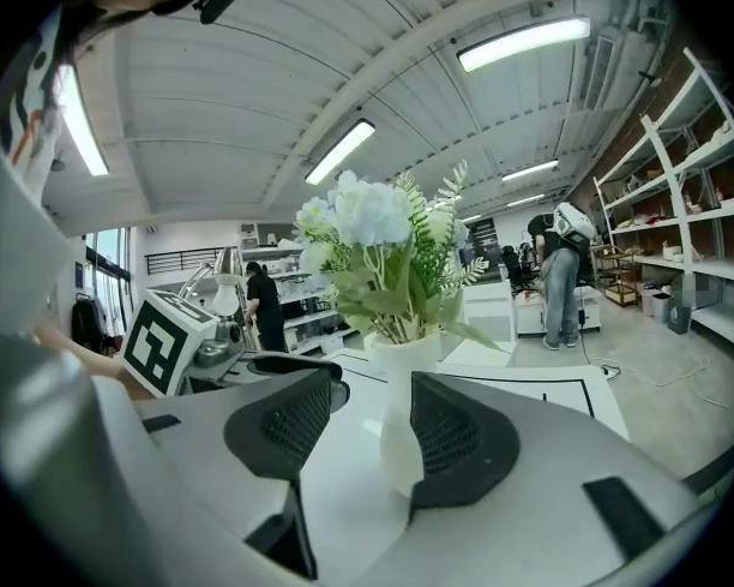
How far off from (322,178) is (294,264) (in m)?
1.610

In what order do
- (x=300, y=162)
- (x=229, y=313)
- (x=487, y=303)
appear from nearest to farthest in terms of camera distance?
1. (x=229, y=313)
2. (x=487, y=303)
3. (x=300, y=162)

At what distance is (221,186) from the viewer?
2.044 metres

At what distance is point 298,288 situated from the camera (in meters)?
2.889

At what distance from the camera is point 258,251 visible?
8.147 feet

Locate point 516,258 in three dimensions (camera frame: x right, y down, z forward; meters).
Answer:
(3.312, -0.732, 3.282)

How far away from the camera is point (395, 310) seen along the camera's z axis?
144mm

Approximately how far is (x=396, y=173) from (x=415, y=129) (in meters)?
1.153

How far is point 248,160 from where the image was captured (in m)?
1.769

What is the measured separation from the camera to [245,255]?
2.431 meters

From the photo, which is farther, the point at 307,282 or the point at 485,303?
the point at 307,282

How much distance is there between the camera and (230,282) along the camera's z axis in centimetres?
29.2

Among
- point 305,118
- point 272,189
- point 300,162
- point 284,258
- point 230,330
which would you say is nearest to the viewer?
point 230,330

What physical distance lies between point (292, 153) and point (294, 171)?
0.257 meters

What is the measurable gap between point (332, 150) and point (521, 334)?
304.3 centimetres

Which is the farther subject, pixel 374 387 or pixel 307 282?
pixel 307 282

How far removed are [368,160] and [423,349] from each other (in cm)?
314.3

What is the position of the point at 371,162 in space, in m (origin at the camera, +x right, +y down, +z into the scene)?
(0.060, -2.105, 2.511)

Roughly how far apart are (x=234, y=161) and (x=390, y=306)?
2.859 m

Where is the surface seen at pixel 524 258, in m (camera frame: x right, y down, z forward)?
(3.856, -0.802, 3.528)

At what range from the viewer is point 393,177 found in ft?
10.094

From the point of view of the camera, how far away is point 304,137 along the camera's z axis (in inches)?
63.67

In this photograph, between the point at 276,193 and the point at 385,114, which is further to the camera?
the point at 276,193
